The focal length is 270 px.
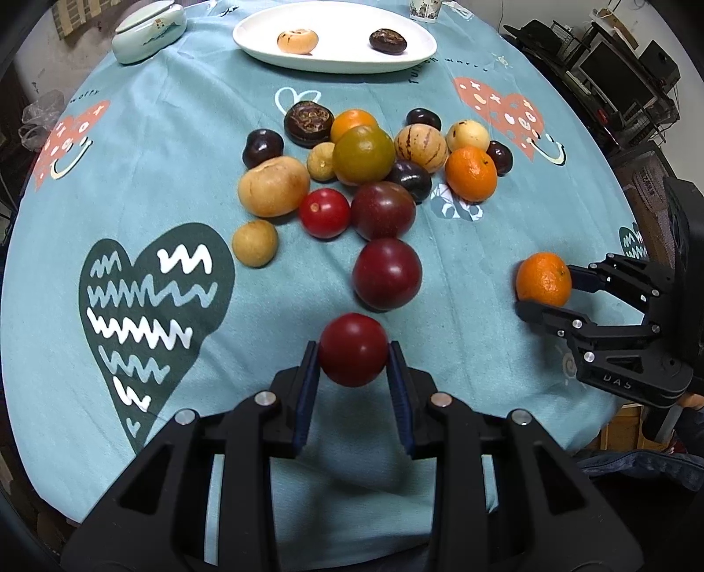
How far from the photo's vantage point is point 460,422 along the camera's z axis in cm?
6.6

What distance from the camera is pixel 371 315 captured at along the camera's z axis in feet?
0.526

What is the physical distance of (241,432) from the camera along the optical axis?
0.201ft

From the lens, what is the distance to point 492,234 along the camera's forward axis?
0.194 meters

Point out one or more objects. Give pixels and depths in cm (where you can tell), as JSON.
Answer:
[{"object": "dark red plum", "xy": [386, 273], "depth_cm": 13.5}, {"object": "small red tomato", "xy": [352, 339], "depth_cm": 10.7}, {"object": "tan fruit", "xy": [297, 41]}, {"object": "white plate", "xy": [334, 66], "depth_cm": 19.5}, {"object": "lidded pale ceramic jar", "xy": [147, 29]}, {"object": "dark brown fruit", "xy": [387, 41]}]

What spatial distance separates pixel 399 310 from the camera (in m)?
0.163

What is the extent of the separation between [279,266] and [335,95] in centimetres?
17.1

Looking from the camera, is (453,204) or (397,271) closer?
(397,271)

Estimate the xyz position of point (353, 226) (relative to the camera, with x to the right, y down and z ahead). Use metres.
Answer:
(0.001, -0.032, 0.162)

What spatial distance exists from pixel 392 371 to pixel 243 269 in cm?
10.8

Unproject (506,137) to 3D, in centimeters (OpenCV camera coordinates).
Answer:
(17.4, -16.0, 23.8)

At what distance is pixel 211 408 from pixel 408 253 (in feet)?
0.468

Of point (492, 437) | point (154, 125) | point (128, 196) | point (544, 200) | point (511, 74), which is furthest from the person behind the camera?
point (511, 74)

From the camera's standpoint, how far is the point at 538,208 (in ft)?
0.702

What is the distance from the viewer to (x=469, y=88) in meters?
0.253

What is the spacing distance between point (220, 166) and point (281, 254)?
9.1cm

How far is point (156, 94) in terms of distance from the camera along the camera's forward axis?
18.9 cm

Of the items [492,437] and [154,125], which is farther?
[154,125]
